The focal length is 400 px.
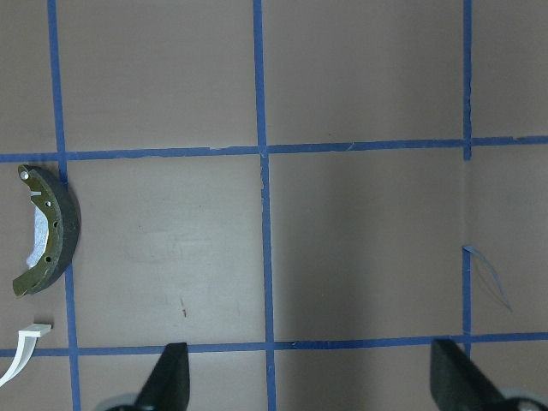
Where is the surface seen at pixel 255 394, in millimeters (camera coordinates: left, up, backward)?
(26, -233, -493)

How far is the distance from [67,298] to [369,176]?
39.5cm

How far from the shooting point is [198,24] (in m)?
0.462

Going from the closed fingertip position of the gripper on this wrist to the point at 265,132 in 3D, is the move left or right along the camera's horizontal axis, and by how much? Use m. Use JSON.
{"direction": "left", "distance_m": 0.026}

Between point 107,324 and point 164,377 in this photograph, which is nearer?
point 164,377

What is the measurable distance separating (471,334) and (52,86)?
1.923 feet

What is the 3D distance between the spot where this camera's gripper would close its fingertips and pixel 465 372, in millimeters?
61

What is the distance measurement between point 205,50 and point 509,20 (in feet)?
1.177

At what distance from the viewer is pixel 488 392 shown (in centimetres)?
11.0

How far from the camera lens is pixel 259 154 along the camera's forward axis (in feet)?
1.553

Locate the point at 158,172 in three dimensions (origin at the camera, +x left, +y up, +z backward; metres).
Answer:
(0.140, 0.041, -0.475)

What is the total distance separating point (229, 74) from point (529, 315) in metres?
0.467

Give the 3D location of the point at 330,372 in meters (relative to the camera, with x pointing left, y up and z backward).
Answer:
(-0.068, -0.205, -0.491)

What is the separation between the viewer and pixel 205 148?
473 millimetres

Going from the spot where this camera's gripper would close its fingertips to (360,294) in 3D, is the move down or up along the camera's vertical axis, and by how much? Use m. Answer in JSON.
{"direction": "down", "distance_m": 0.050}

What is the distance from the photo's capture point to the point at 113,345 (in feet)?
1.604

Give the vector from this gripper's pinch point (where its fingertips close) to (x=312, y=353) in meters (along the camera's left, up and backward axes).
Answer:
(-0.032, -0.123, -0.329)

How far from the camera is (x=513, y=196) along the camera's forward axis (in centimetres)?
47.7

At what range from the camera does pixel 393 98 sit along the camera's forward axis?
469mm

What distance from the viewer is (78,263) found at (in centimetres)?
48.2

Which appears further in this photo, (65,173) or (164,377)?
(65,173)

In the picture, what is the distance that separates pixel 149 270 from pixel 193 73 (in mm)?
241

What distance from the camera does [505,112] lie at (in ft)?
1.544

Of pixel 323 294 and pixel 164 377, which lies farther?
pixel 323 294

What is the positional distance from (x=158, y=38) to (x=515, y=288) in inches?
20.52
